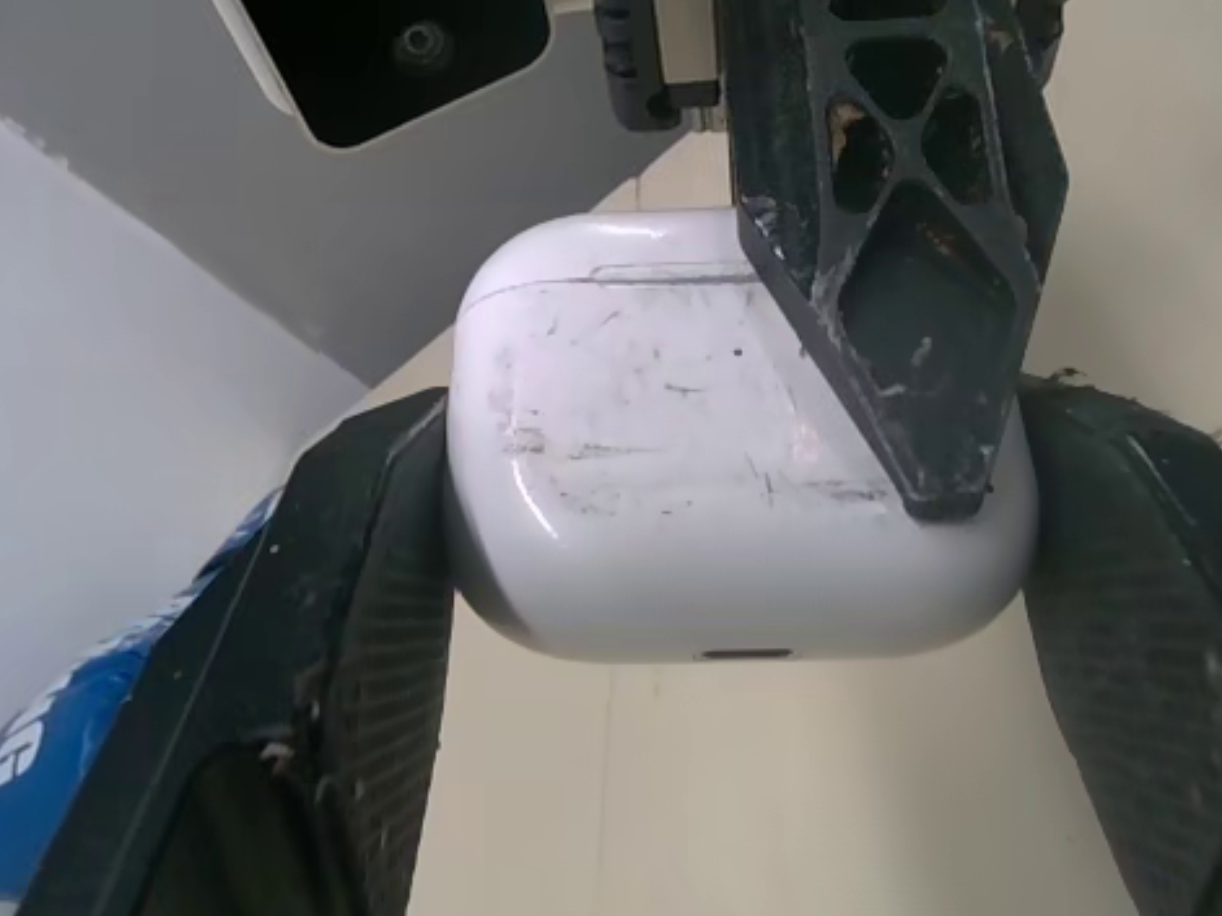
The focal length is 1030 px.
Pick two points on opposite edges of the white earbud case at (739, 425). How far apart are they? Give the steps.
Real size ≈ 4.0 cm
Opposite edges: (734, 213), (746, 651)
Size in the image = √((746 − 734)² + (651 − 213)²) = 438 px
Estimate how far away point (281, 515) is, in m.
0.075
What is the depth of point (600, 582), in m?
0.081
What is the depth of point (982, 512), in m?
0.080
